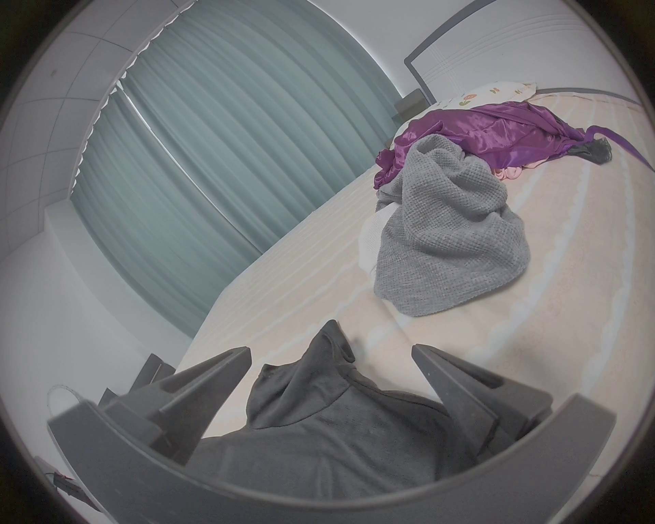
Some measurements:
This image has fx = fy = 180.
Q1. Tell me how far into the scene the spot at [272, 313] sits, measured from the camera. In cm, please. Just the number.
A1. 37.2

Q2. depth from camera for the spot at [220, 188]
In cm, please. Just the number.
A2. 120.8

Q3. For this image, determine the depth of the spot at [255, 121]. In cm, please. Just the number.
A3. 102.7

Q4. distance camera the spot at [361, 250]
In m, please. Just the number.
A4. 0.259

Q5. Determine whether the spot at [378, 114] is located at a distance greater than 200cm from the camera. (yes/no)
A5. No.

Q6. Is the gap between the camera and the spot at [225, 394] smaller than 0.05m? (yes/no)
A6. No.

